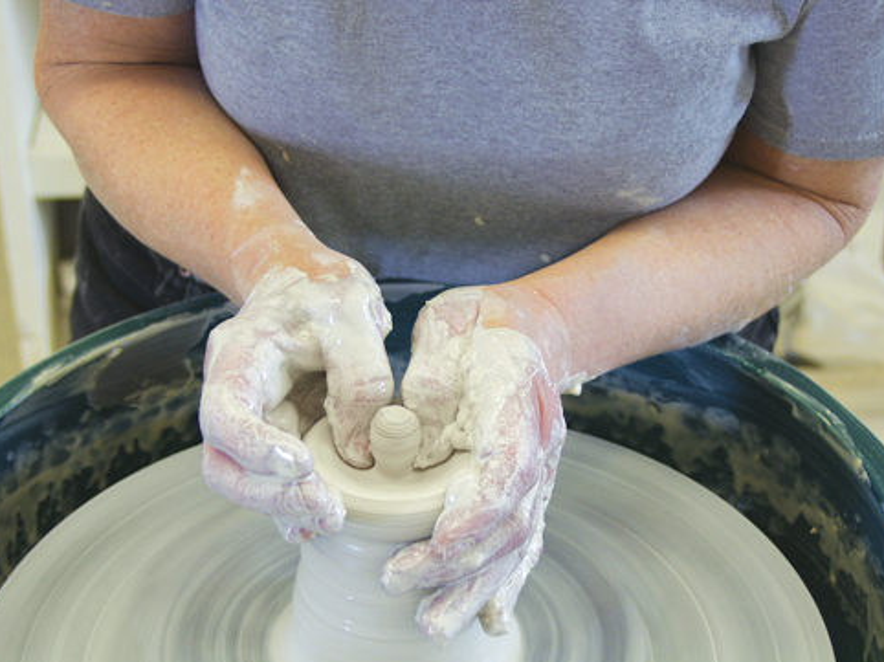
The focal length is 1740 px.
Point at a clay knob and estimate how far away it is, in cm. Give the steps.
Position in the image: (395, 441)
Endpoints: (393, 477), (395, 406)
Apparent span = sqrt((395 - 393)**2 + (477 - 406)**2) = 71 px
Physical span ~ 3.3 cm
Depth = focal length * physical span / apparent span = 1740 * 3.3 / 71 = 80.9 cm
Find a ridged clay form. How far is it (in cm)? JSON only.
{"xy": [364, 618], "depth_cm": 83.5}
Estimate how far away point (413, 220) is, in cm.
99.1
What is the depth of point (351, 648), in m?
0.847
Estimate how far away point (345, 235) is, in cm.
102.4
